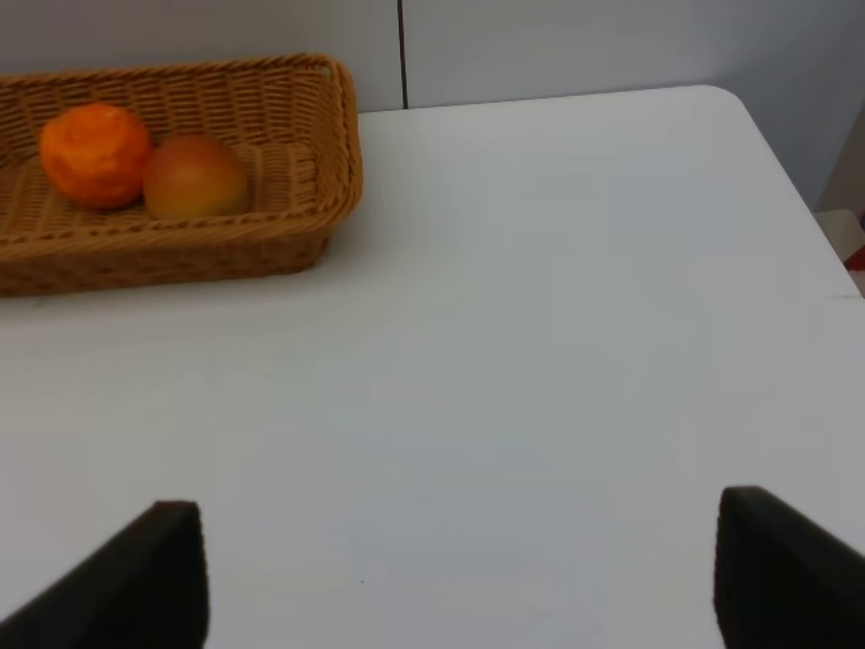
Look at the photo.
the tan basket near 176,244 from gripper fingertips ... 0.405 meters
